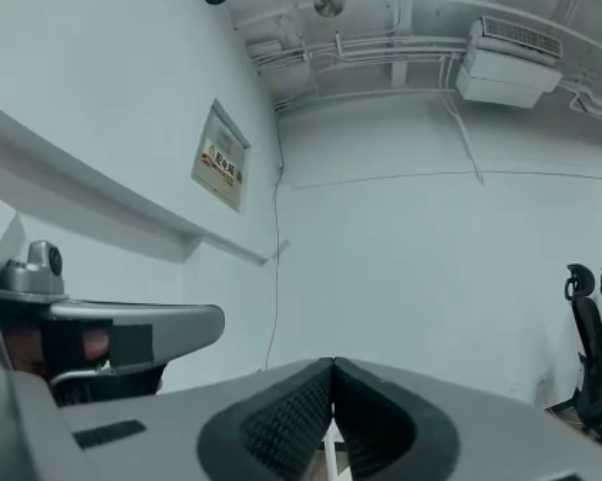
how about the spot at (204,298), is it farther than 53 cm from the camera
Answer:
Yes
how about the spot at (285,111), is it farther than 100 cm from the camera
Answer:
Yes
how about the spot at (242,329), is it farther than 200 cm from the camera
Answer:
No
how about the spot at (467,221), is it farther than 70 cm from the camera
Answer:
Yes
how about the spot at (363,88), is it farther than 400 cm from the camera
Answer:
No
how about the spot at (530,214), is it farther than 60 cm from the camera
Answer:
Yes
